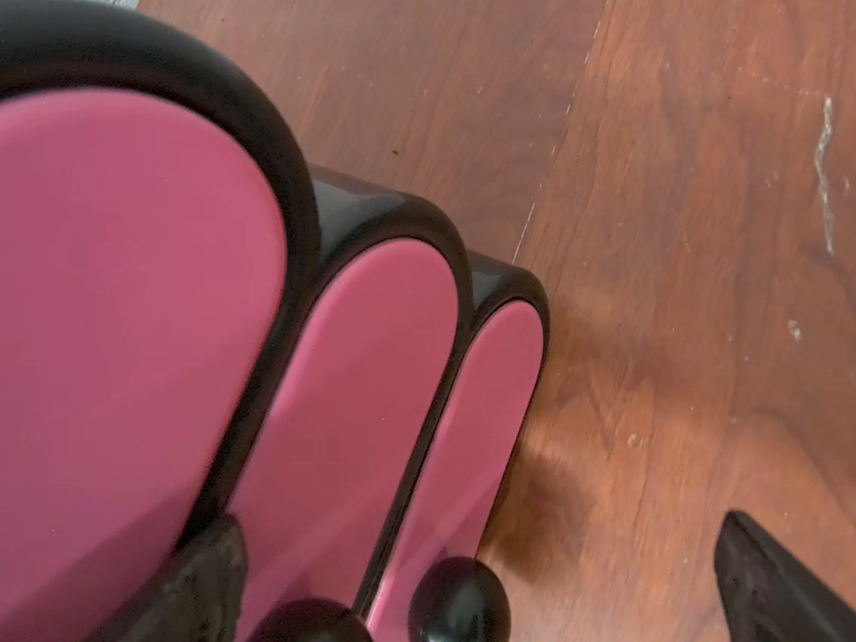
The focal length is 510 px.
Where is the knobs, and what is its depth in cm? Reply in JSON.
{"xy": [461, 623], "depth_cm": 13.8}
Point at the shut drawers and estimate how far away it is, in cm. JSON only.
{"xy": [16, 319], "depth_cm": 5.9}
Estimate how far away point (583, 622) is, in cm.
16.2
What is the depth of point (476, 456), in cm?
15.9
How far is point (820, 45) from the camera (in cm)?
17.6
